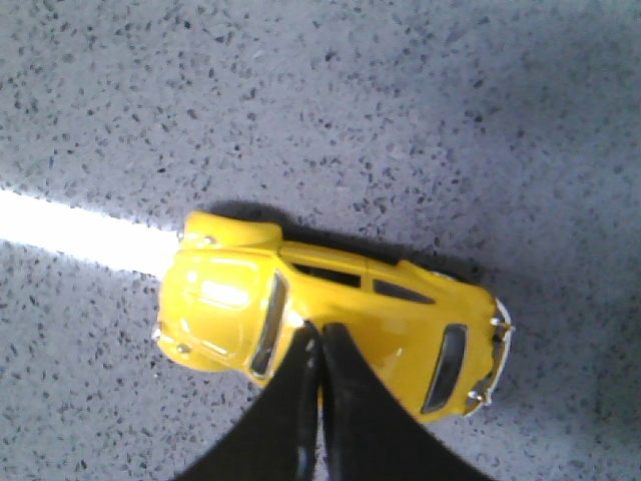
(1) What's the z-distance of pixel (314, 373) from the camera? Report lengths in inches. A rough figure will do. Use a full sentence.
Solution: Pixel (314, 373) is at a depth of 4 in.
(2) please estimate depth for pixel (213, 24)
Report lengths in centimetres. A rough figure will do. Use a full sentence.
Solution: From where the picture was taken, pixel (213, 24) is about 16 cm away.
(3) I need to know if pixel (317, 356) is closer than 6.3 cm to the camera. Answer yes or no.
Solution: no
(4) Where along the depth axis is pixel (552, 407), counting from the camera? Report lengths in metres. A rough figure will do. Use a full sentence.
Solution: Along the camera's viewing axis, pixel (552, 407) is 0.17 m out.
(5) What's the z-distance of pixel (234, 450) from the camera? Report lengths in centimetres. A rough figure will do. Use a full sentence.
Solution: Pixel (234, 450) has a depth from the camera of 7 cm.
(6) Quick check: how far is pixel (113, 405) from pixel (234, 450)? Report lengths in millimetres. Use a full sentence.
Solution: The distance from pixel (113, 405) to pixel (234, 450) is 125 mm.
